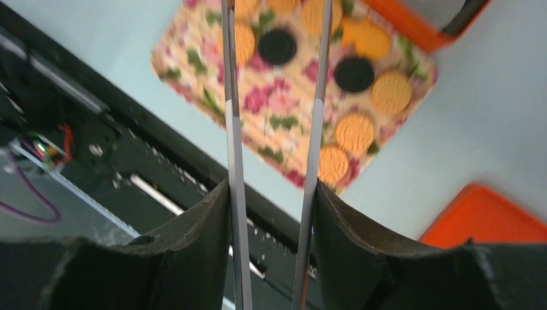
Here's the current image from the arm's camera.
I need to move sideways to line up with the orange cookie at (333, 156), and the move is 72 millimeters right.
The along-axis distance from the fingertips to the black cookie at (354, 70) works out to 198 millimeters.
The floral tray at (276, 88) lies roughly 220 millimeters from the fingertips.
The arm's lateral step to align the jaws with the orange box at (429, 39) is 160 millimeters right.
